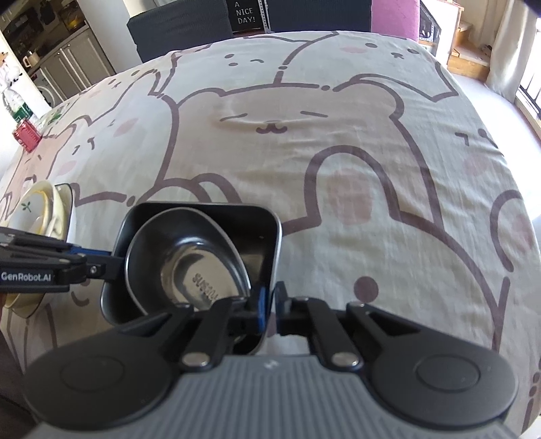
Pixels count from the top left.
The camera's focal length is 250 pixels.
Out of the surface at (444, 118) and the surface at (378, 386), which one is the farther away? the surface at (444, 118)
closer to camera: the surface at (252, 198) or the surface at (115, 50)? the surface at (252, 198)
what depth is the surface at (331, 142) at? 260 millimeters
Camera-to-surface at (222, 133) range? 293 millimeters
